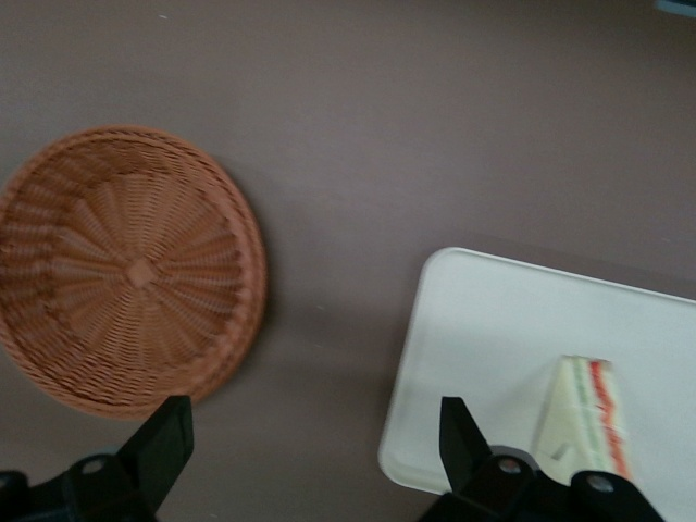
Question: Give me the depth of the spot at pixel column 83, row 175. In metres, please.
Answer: 0.441 m

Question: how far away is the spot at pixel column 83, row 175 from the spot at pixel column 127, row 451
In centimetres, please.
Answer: 42.1 cm

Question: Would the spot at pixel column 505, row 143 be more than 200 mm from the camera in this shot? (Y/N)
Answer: Y

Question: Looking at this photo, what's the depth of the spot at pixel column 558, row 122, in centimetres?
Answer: 43.5 cm

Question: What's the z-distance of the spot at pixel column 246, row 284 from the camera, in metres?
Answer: 0.425 m

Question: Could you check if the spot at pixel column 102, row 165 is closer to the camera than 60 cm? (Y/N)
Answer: Y

